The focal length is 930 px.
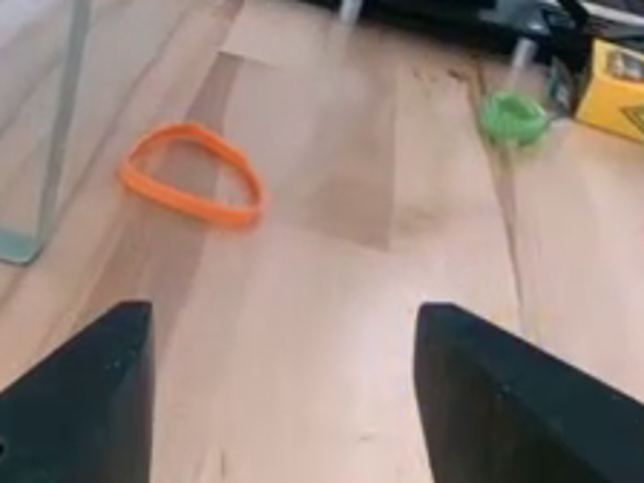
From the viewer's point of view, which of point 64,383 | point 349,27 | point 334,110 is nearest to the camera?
point 64,383

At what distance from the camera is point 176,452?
0.236 m

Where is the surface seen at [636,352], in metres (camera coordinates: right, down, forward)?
(0.105, 0.037, 0.335)

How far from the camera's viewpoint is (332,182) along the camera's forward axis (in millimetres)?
380

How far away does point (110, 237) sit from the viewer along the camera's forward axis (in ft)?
1.002

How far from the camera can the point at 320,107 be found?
44.2cm

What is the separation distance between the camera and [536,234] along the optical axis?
390 millimetres

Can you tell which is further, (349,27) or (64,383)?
(349,27)

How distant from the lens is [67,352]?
90 mm

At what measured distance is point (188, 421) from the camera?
246 millimetres

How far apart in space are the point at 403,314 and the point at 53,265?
0.380ft

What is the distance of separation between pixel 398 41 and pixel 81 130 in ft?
0.814

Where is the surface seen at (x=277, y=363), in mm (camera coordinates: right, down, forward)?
(-14, 35, 275)

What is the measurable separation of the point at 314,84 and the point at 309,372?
8.69 inches

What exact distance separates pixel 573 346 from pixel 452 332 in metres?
0.241

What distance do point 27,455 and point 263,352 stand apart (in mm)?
211

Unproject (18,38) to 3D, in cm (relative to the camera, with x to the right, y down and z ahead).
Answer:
(-14.2, -9.5, 41.8)

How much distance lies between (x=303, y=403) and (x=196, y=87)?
20.6 cm

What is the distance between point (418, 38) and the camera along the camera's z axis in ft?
1.861

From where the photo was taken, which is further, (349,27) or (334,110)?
(349,27)

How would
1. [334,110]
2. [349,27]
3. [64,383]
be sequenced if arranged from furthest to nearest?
[349,27]
[334,110]
[64,383]

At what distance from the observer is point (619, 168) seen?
0.473 m
